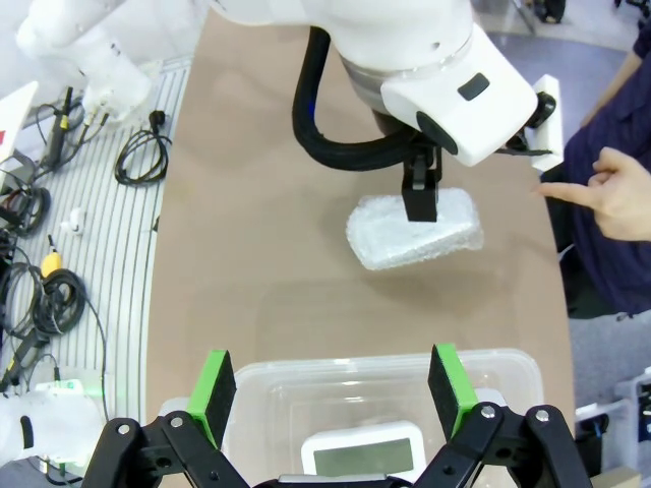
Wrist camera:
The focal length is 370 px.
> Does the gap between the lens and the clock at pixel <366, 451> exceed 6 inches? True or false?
true
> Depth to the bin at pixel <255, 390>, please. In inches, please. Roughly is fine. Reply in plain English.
Roughly 16 inches from the viewpoint.
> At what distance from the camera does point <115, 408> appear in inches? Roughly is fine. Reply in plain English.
Maybe 24 inches.
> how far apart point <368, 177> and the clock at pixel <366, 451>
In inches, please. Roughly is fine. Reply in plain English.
14 inches
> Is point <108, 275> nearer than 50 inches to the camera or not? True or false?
true
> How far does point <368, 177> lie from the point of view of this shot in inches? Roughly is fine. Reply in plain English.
It's about 21 inches away.
